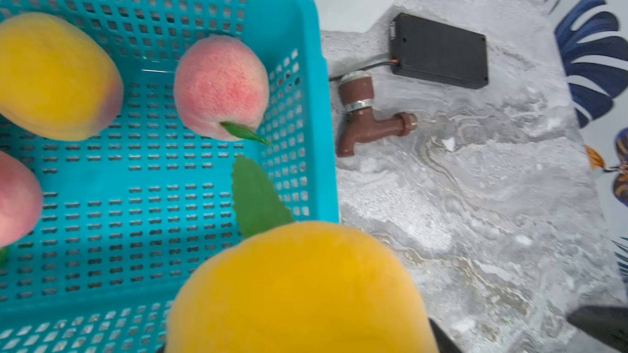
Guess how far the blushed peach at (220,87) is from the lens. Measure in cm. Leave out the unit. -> 20
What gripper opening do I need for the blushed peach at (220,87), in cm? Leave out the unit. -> 7
